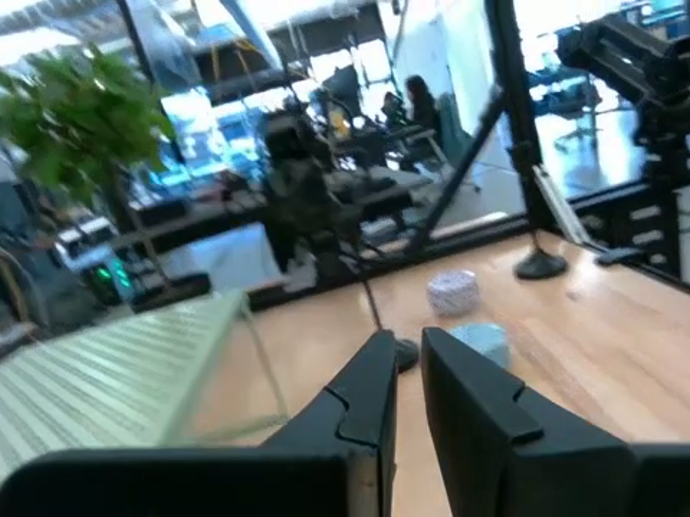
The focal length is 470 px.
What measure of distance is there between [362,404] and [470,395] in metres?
0.02

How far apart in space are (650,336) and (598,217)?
1.371 feet

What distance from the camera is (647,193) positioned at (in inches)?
30.17

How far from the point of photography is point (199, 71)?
361.8 centimetres

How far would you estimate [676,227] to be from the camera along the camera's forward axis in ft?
2.55

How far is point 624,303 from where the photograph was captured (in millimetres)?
479

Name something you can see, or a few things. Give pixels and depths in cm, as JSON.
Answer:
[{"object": "stand", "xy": [85, 379], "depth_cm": 32.8}]

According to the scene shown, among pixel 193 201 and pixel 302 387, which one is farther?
pixel 193 201

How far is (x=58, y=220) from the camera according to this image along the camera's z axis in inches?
169.38

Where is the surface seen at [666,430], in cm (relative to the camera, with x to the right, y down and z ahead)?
(22.2, 11.9, 30.9)

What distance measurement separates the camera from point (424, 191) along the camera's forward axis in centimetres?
118.0

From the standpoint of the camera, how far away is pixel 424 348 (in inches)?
3.85

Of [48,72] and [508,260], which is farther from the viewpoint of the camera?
[508,260]

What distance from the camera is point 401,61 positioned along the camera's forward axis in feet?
13.75

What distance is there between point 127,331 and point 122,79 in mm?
341

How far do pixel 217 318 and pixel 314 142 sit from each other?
32.5cm

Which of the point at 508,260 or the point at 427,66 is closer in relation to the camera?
the point at 508,260

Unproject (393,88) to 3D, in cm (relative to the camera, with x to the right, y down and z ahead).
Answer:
(43.8, -154.3, 421.2)
